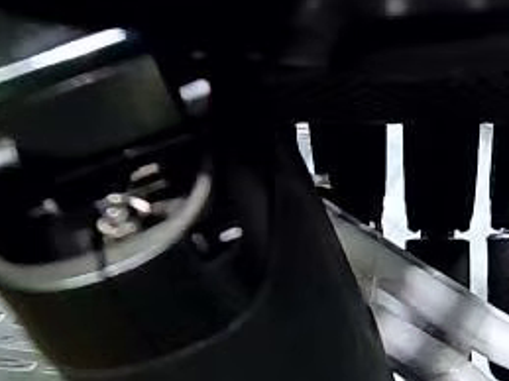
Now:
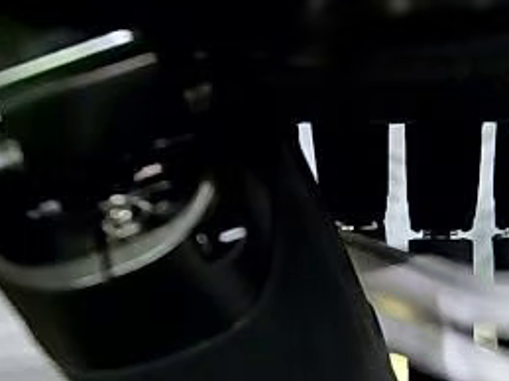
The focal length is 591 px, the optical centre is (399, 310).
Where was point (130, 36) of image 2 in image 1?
on the gripper
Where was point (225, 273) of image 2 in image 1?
on the gripper
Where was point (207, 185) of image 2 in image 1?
on the gripper
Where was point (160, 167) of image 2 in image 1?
on the gripper
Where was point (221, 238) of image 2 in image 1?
on the gripper
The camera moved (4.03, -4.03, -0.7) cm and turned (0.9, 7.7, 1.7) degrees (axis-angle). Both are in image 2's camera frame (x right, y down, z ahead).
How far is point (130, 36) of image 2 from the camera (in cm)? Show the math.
Same point in image 1: it moves with the camera, so can't triangulate
Depth by eye: about 5.1 cm
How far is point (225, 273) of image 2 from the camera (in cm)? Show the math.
Same point in image 1: it moves with the camera, so can't triangulate
Depth by eye: about 5.7 cm
